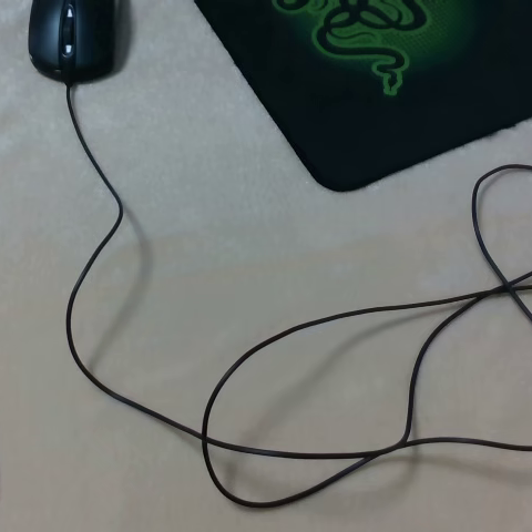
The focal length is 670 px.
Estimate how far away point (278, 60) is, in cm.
47.6
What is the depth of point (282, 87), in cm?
46.3
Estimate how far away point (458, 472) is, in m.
0.33
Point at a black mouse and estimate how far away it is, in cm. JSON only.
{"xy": [71, 32], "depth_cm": 45.5}
